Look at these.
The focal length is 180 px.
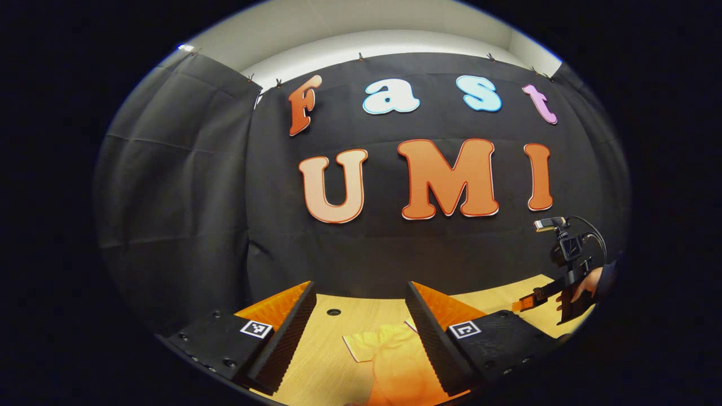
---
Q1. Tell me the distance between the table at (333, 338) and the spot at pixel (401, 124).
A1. roughly 34.2 inches

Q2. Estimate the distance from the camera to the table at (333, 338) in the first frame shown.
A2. Looks like 15.5 inches.

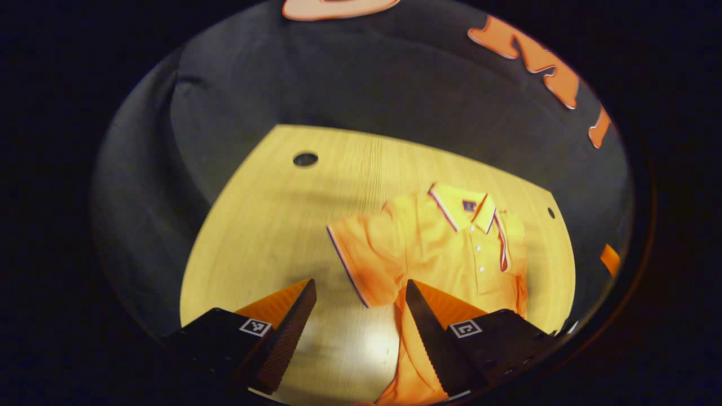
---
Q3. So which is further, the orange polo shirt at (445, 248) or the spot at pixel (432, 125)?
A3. Looks like the spot at pixel (432, 125).

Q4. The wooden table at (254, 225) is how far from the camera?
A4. The camera is 9.6 inches from the wooden table at (254, 225).

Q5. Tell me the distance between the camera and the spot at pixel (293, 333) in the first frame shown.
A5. It's roughly 3.2 inches from the lens.

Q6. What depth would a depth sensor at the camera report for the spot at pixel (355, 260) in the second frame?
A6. That's 9.2 inches.

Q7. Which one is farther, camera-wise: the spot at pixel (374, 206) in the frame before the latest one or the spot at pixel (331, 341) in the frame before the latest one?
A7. Looks like the spot at pixel (374, 206) in the frame before the latest one.

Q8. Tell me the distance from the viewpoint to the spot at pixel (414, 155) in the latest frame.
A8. The depth is 16.7 inches.

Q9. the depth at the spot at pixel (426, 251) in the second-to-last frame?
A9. That's 24.3 inches.

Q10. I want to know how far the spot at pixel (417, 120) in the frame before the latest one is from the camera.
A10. The spot at pixel (417, 120) in the frame before the latest one sits about 23.8 inches away.

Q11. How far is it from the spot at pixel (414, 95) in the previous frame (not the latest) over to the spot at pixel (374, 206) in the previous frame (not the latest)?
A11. Roughly 22.1 inches.

